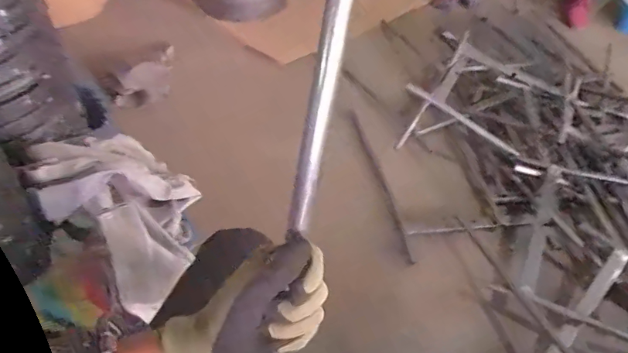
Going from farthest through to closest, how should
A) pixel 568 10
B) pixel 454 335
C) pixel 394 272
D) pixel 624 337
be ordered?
pixel 568 10, pixel 394 272, pixel 454 335, pixel 624 337

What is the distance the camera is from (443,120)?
1447mm

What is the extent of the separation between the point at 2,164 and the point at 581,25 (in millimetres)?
2138

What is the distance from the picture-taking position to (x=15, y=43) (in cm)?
99.8

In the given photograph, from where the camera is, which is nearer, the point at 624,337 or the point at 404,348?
the point at 624,337

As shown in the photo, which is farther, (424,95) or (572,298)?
(424,95)

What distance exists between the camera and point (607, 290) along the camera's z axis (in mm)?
1027

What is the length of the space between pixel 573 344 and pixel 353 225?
59.7 centimetres

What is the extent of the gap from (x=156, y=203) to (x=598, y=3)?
217.5cm

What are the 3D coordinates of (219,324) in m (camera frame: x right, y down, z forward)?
(-0.078, 0.122, 0.374)

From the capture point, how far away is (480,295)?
1142mm

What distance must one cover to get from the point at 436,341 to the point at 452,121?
67.8 centimetres

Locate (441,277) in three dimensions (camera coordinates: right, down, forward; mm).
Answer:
(340, 268, 1204)

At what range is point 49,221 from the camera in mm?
981

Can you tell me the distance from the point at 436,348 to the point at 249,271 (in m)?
0.926

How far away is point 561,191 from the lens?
124.6 cm

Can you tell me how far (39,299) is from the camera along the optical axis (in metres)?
0.865

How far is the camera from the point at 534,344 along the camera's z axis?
104.4cm

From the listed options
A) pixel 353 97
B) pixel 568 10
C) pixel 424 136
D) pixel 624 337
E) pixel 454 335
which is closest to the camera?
pixel 624 337

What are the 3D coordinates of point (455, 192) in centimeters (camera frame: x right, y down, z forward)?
(40.9, 4.6, 131.5)

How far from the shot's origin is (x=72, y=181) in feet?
3.099

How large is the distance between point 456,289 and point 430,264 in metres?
0.092
